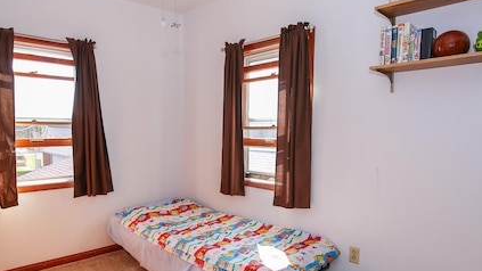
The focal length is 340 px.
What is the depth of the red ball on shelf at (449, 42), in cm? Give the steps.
Endpoints: (432, 47), (470, 41)
Actual size ≈ 20.6 cm
Apparent size = √((470 − 432)² + (47 − 41)²) = 38 px
Distance from the camera = focal length × actual size ÷ apparent size = 340 × 20.6 ÷ 38 = 184.3 cm
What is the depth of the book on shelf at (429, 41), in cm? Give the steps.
Endpoints: (428, 27), (427, 58)
Actual size ≈ 17.9 cm
Apparent size = √((428 − 427)² + (58 − 27)²) = 31 px
Distance from the camera = focal length × actual size ÷ apparent size = 340 × 17.9 ÷ 31 = 196.3 cm
